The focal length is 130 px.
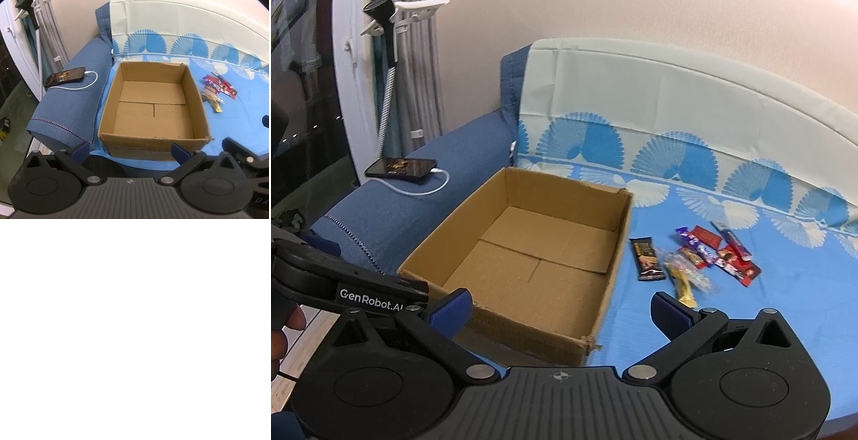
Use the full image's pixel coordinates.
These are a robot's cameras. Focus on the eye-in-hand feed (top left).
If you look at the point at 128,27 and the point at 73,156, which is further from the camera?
the point at 128,27

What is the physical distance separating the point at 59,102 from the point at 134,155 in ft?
0.878

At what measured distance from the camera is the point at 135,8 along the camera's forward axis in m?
0.519

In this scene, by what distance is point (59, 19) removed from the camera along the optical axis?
66.4cm

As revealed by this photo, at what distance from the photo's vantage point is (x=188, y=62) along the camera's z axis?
0.659m

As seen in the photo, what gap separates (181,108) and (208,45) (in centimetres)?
54.4

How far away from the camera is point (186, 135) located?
36.2 cm

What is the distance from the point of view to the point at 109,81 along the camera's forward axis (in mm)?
600

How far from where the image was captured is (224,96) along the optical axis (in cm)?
47.6

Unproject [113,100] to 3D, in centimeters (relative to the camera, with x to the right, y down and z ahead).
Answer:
(-5.9, -4.0, 39.9)

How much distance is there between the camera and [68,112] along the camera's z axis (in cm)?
31.8

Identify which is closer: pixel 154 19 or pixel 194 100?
pixel 194 100

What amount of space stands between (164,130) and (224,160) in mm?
310

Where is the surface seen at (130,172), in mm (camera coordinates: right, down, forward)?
(-1, 181, 345)

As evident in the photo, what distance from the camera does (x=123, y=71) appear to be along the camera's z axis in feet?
1.656

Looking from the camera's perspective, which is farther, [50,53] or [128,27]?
[50,53]

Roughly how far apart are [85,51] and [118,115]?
387mm
